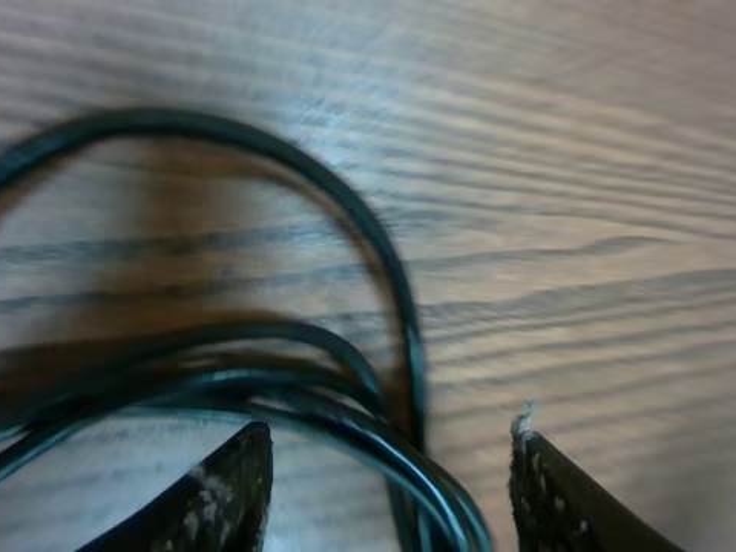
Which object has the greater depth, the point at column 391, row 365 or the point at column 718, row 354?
The point at column 718, row 354.
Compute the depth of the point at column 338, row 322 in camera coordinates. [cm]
Around 12.3 cm.
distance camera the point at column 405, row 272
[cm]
Around 12.5 cm.
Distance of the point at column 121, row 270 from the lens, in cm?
Around 10.8 cm.
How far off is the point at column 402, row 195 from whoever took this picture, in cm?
Around 12.2 cm.
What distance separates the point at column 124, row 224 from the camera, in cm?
Around 10.7 cm.
